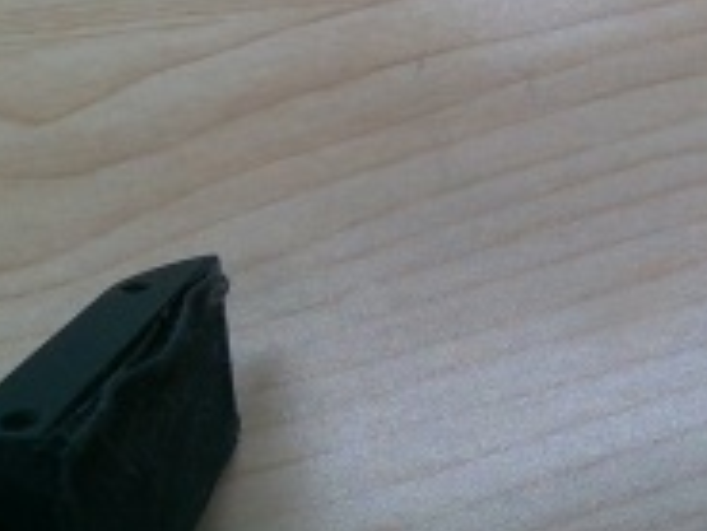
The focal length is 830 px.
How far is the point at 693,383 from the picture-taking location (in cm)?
9.8

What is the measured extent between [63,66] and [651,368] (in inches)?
3.92

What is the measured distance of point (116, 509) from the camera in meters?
0.070

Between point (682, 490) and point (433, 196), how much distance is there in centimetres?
5.1

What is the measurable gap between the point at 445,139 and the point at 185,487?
6.3 centimetres

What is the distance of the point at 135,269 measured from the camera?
11.8 cm

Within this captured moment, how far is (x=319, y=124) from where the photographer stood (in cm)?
12.5

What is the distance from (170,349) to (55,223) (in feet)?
0.172

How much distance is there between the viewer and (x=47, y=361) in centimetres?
7.5

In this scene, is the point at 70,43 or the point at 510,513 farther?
the point at 70,43

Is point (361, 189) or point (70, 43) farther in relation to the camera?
point (70, 43)

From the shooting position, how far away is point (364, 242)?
0.114m

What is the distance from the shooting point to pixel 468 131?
0.121 meters

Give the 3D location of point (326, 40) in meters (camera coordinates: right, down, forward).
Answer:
(-0.004, -0.035, 0.133)

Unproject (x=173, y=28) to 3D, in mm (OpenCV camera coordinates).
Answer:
(-28, -37, 138)

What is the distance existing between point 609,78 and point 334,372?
0.061m

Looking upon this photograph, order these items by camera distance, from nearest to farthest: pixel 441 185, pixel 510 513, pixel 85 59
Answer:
pixel 510 513, pixel 441 185, pixel 85 59

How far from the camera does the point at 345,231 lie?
116 millimetres

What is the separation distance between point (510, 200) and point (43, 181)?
0.067 meters

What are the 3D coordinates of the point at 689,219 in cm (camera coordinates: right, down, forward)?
(4.6, -0.6, 10.9)

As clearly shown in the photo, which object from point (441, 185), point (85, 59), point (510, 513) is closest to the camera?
point (510, 513)

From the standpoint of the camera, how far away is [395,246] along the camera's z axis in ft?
0.372

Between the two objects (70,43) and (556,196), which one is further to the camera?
(70,43)
